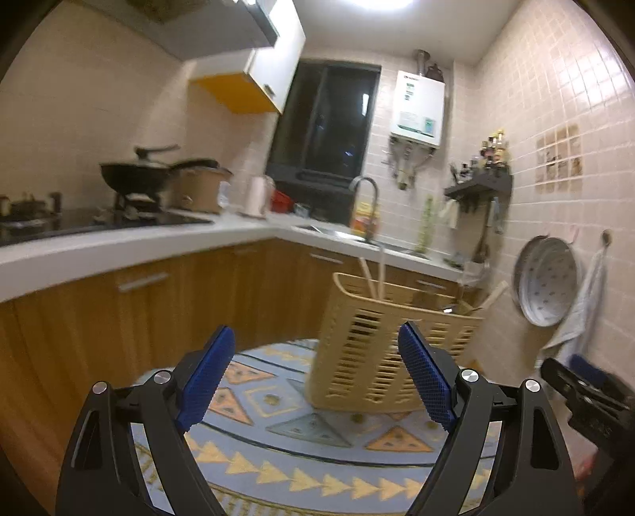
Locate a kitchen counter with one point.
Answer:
(119, 246)

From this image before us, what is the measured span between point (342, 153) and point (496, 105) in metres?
1.117

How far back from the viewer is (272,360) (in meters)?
0.320

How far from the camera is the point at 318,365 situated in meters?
0.241

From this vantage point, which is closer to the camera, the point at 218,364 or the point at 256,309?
the point at 218,364

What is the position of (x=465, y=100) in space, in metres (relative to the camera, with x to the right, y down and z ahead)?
(1.026, -1.121, 1.167)

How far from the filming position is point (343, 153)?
1609 mm

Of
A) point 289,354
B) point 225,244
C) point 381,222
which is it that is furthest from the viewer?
point 381,222

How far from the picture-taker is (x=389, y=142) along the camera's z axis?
1.465 metres

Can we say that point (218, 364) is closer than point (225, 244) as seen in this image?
Yes

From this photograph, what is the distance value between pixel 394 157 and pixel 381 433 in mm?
1622

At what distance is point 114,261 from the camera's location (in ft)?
1.062

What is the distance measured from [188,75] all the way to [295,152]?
3.251ft

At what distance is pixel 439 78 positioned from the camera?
4.113 feet

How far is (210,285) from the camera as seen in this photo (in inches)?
28.00

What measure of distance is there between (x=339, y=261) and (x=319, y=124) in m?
1.153

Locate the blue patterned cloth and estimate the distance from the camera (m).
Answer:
(286,449), 0.184 m

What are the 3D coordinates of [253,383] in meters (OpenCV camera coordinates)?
(-0.077, 0.147, 0.266)

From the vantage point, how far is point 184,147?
1.057 meters

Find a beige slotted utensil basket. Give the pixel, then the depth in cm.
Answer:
[369,349], 23.3 cm
